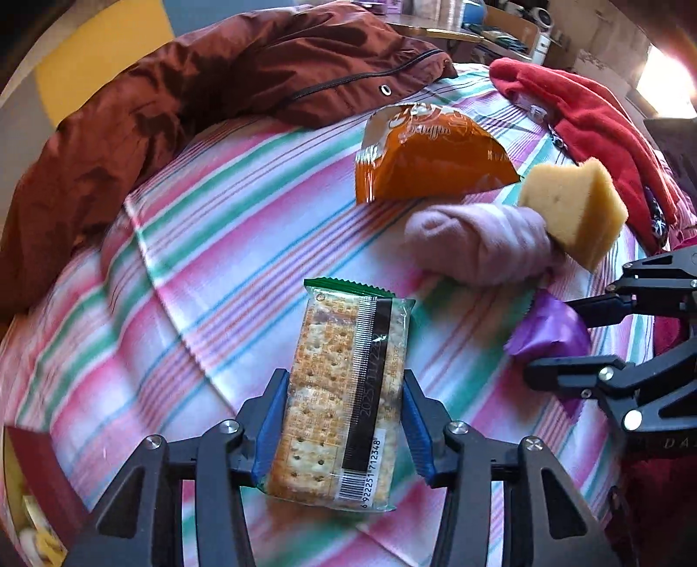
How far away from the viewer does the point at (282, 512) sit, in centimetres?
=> 9.8 cm.
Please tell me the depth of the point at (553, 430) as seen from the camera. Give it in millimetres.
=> Its depth is about 109 mm.
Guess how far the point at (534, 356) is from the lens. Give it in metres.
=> About 0.112 m.
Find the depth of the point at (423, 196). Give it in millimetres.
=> The depth is 161 mm.
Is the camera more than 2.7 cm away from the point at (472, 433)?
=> yes
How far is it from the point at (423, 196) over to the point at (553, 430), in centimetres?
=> About 17.1 cm.
